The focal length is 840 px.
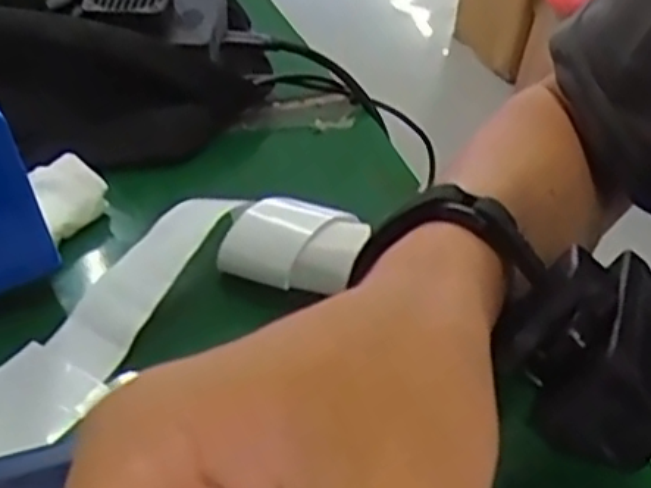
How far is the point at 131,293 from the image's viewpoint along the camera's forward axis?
1.027 feet

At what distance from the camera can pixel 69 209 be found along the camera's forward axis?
0.356 metres

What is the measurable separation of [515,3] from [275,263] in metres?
2.007

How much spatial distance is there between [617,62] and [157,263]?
0.189 m

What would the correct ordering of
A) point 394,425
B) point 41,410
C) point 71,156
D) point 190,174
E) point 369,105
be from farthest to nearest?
point 369,105 → point 190,174 → point 71,156 → point 41,410 → point 394,425

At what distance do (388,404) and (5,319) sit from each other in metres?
0.217

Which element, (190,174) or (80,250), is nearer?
(80,250)

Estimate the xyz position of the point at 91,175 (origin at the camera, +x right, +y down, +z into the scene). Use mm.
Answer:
(-103, -30, 364)

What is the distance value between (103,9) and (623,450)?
0.331 metres

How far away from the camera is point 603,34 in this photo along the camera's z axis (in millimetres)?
323

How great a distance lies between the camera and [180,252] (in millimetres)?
319

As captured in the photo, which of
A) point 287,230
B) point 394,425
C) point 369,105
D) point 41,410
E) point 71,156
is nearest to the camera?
point 394,425

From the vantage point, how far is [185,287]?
332 mm

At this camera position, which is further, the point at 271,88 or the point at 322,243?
the point at 271,88

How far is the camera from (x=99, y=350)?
0.306 meters

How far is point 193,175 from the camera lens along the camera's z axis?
43.1 cm

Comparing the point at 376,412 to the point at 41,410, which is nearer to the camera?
the point at 376,412

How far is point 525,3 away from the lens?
2183 millimetres

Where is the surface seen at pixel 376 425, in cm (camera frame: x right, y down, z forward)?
(0.9, 3.3, 15.1)

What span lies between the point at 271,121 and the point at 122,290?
0.556 ft

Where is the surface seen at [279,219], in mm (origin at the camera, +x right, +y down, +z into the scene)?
(-18, -10, 329)

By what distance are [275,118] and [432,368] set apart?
0.308 m

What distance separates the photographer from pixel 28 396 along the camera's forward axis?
0.296 m
